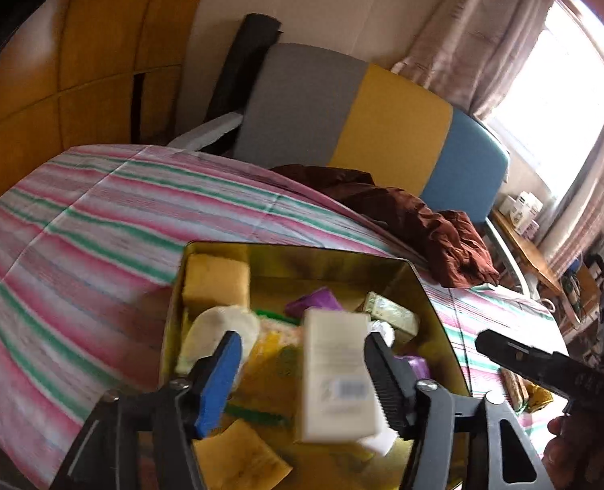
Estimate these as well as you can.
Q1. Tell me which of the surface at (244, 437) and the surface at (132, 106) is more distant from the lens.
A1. the surface at (132, 106)

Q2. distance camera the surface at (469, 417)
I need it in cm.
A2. about 5.5cm

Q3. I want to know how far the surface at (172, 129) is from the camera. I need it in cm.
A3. about 111.7cm

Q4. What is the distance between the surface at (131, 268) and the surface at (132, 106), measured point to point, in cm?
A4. about 96.2cm

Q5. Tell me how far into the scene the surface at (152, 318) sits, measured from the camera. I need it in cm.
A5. about 21.2cm

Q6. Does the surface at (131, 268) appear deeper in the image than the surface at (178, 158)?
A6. nope

